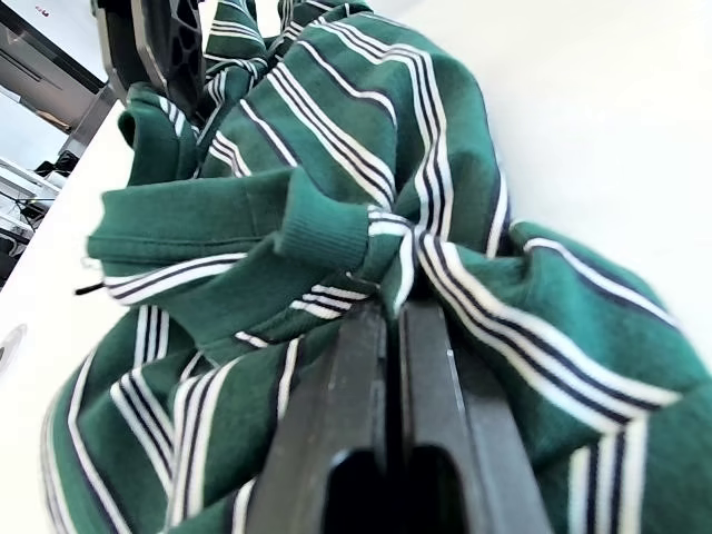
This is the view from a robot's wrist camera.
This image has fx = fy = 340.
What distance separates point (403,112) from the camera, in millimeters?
Close to 120 mm.
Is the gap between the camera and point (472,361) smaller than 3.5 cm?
no
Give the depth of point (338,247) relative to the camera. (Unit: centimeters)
The camera is 8.2 cm from point (338,247).
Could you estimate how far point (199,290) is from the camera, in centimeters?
About 9.4 cm.
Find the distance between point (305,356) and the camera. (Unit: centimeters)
Point (305,356) sits about 8.1 cm away.
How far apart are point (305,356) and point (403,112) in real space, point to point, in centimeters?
It's about 9.2 cm.
